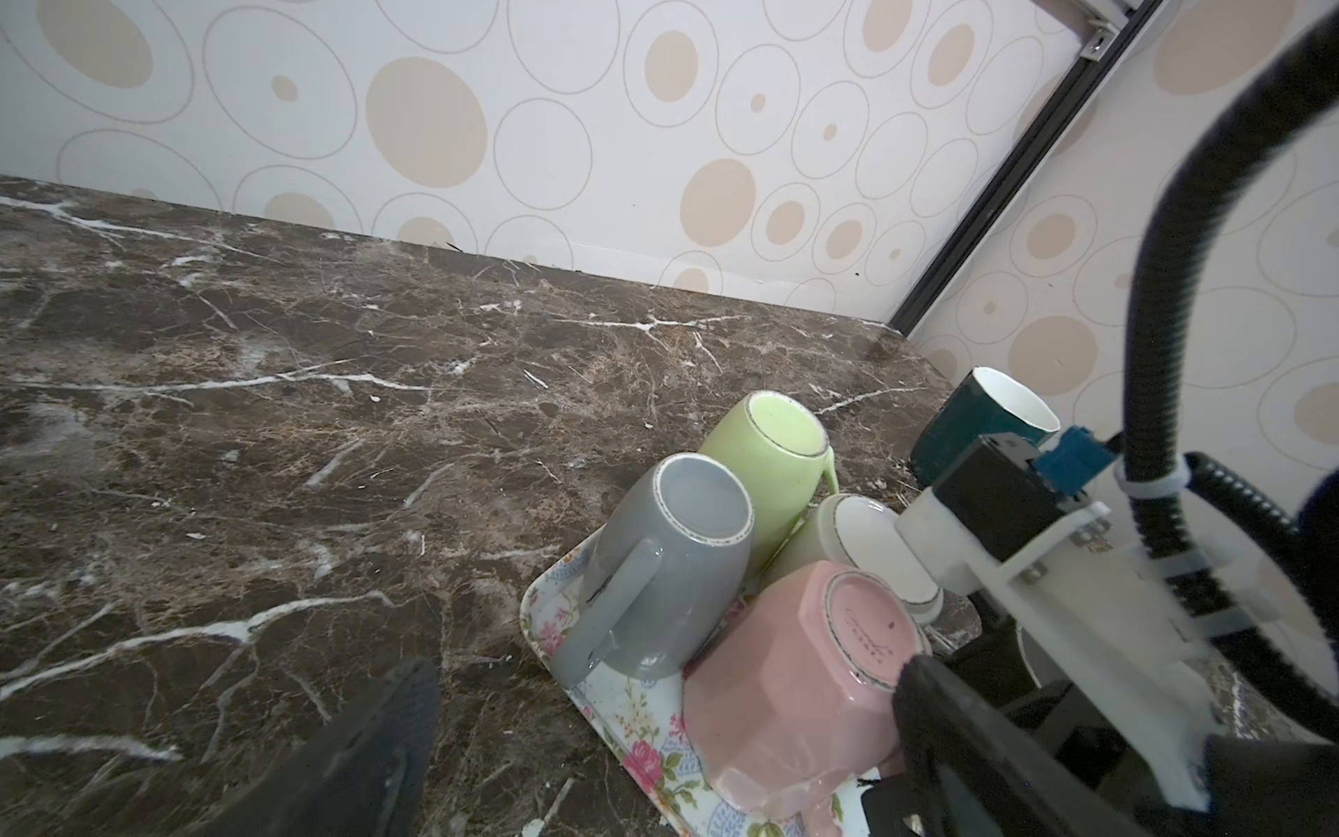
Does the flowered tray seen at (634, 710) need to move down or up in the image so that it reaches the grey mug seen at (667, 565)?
Up.
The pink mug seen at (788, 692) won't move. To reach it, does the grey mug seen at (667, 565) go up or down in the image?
Down.
